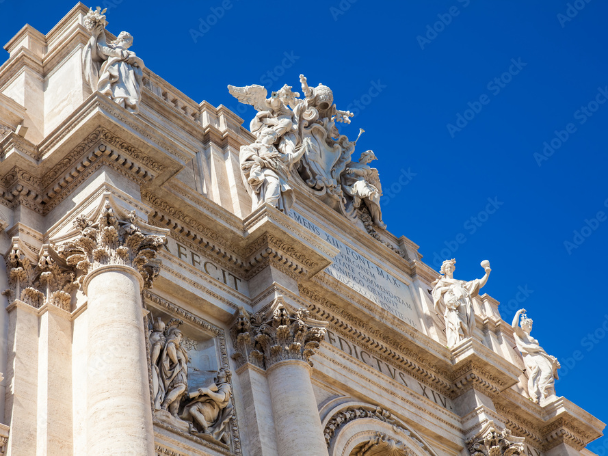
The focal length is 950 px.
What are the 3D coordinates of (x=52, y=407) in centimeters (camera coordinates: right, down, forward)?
(-366, 261, 1378)

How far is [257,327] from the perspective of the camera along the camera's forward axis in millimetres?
18042

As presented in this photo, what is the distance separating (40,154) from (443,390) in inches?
475

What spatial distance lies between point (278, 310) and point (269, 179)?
369 cm

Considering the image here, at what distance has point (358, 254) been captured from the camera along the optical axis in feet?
79.6

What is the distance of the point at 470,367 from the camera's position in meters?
23.8

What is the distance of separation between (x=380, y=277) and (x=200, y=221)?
7.51 metres

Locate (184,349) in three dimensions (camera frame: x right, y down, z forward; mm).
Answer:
(-2121, 2157, 16895)

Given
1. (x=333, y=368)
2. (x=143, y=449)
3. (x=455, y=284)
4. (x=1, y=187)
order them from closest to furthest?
(x=143, y=449) < (x=1, y=187) < (x=333, y=368) < (x=455, y=284)

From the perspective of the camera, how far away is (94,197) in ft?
51.2

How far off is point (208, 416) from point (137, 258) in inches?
121

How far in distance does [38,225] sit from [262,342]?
4.64 metres

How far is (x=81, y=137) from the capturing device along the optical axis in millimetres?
16167

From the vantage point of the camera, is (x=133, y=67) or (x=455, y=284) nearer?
(x=133, y=67)

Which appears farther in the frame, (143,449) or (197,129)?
(197,129)

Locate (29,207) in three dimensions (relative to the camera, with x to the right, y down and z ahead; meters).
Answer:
(-4.72, -0.35, 16.27)

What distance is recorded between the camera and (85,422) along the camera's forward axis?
13.3 metres

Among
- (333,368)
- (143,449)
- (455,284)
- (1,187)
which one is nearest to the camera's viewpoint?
(143,449)

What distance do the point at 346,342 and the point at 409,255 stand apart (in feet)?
20.4

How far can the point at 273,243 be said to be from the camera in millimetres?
19200

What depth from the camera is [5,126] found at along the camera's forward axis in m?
17.4

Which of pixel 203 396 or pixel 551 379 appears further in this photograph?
pixel 551 379

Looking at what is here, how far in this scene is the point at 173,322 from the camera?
55.5 ft
